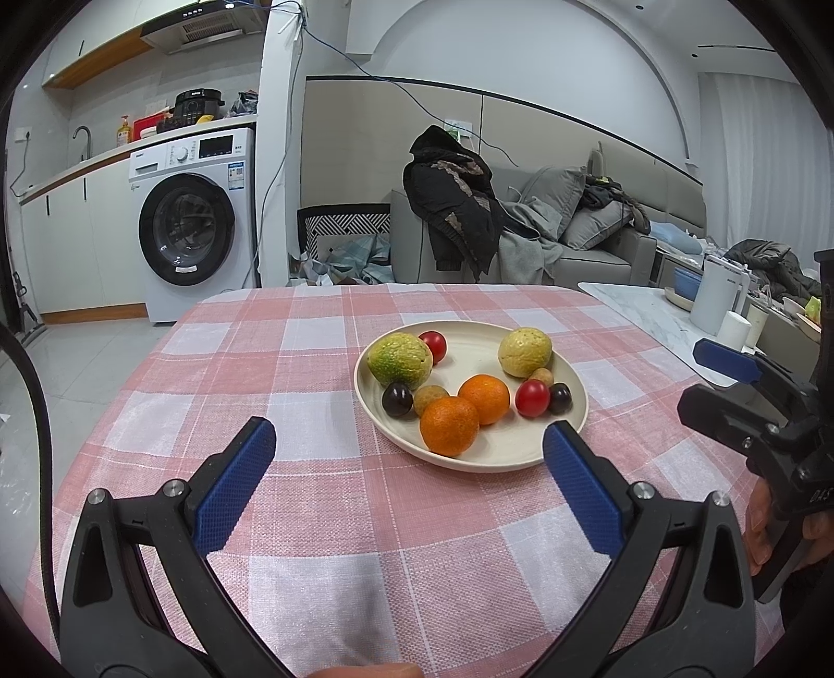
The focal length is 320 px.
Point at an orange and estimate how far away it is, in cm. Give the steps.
Location: (450, 427)
Endpoints: (421, 416), (477, 435)
Apparent size = sqrt((477 - 421)^2 + (435 - 416)^2) = 59 px
Real size ≈ 4.4 cm
Depth = focal length * real size / apparent size = 320 * 4.4 / 59 = 23.9 cm
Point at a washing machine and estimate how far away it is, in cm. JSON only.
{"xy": [192, 186], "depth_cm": 102.9}
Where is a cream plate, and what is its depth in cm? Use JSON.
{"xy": [511, 443], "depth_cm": 24.9}
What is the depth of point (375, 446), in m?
0.245
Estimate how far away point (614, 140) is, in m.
2.263
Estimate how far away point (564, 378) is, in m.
0.311
